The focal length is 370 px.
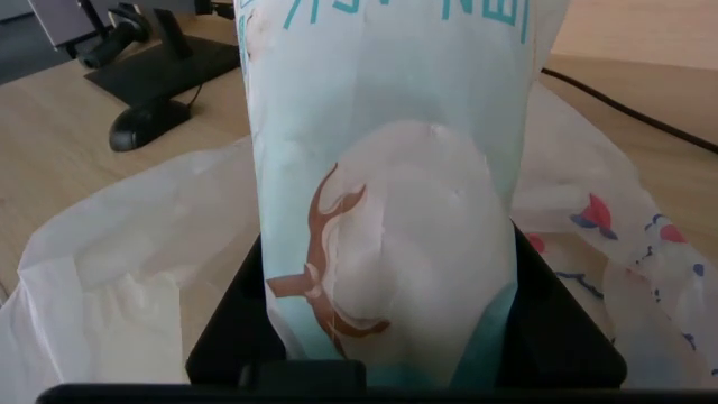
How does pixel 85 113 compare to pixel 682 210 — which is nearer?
pixel 682 210

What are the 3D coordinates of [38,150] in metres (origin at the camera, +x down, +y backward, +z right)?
(-0.063, -0.438, -0.386)

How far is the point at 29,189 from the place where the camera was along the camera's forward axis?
0.375m

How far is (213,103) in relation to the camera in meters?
0.496

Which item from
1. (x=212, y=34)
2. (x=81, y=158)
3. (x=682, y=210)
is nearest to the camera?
(x=682, y=210)

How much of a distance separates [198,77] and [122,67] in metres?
0.182

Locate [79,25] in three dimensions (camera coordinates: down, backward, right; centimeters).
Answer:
(-44.8, -91.2, -70.3)

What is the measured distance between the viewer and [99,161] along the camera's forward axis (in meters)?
0.407

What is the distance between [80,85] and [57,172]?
0.962ft

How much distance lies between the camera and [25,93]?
0.596 metres

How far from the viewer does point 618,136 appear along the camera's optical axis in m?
0.333

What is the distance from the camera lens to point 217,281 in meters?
0.232

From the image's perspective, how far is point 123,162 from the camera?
401 millimetres

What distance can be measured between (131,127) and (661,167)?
52.2 cm

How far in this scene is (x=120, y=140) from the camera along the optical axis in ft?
1.337

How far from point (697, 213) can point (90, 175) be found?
550 mm

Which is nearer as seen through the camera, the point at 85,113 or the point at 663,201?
the point at 663,201

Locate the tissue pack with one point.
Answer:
(387, 226)

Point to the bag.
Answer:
(125, 268)
